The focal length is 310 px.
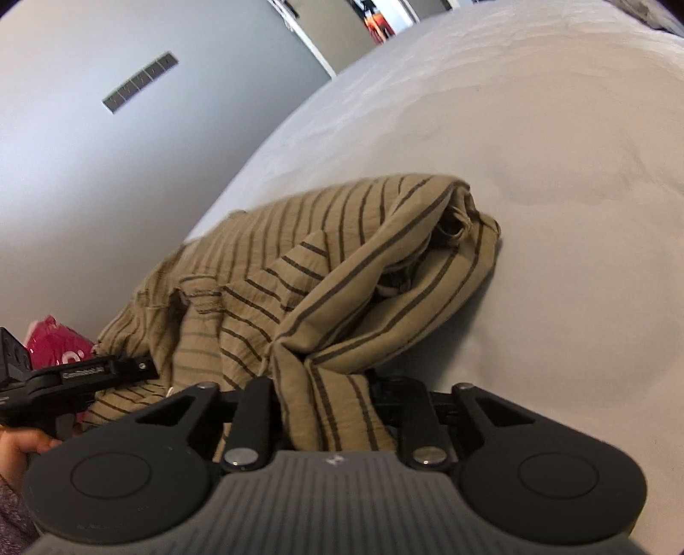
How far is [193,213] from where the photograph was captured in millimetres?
1362

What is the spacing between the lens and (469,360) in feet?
0.470

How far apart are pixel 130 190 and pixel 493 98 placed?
1.395 meters

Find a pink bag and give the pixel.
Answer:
[56, 342]

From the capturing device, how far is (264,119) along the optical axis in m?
1.509

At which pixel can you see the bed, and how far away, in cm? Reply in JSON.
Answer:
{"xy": [556, 171], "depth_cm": 17.5}

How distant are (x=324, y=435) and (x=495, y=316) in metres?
0.109

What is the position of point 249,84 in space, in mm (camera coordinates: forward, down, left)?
(1409, -1073, 465)

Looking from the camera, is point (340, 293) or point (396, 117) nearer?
point (340, 293)

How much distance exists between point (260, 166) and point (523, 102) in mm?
494

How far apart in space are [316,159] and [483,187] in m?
0.285

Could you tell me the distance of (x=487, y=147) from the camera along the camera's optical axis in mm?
233

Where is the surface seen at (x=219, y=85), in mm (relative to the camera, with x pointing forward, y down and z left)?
(1303, -1016, 598)

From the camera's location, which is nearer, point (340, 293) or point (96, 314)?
point (340, 293)

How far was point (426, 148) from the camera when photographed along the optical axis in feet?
0.929

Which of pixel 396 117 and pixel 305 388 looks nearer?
pixel 305 388

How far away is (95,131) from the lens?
0.968m

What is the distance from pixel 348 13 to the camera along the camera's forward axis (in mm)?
1741

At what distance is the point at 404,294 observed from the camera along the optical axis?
0.394 feet
